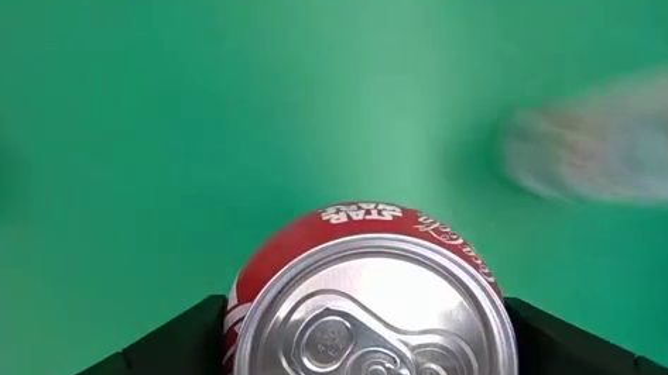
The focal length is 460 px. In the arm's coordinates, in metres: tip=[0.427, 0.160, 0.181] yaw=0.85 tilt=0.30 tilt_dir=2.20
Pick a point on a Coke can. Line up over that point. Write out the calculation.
Coke can: at (370, 357)
Spot straight below the gripper: (363, 316)
Gap right in the picture ≈ -0.003 m
Gap up in the picture ≈ -0.001 m
Picture right, in the arm's axes = (cos(yaw), sin(yaw)) = (cos(0.85), sin(0.85)) = (0.660, 0.751)
Picture up, in the arm's axes = (-sin(yaw), cos(yaw)) = (-0.751, 0.660)
Move = gap right × picture right + gap up × picture up = -0.003 × (0.660, 0.751) + (-0.001) × (-0.751, 0.660) = (-0.001, -0.003) m
New position = tip + move = (0.427, 0.160) + (-0.001, -0.003) = (0.426, 0.157) m
Length of the move = √((-0.001)² + (-0.003)²) = 0.003 m
Lined up before moving (within 0.02 m)? 0.003 < 0.02, so yes
